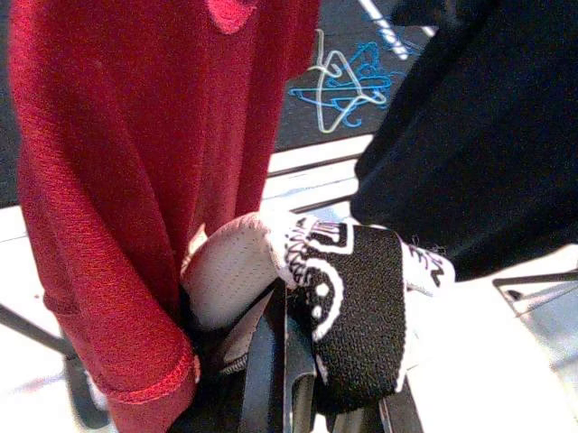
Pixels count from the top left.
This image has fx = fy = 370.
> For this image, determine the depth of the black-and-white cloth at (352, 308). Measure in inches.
3in.
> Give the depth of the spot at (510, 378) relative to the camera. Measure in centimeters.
91cm.
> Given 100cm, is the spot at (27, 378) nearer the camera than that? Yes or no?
Yes.
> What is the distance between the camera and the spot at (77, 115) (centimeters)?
9cm.
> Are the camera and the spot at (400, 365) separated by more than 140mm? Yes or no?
No.
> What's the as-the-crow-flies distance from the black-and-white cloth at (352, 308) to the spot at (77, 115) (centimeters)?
8cm.
